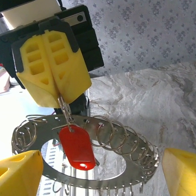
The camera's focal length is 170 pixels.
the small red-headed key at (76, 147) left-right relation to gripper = Left.
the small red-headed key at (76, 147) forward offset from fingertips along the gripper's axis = 2.7 centimetres.
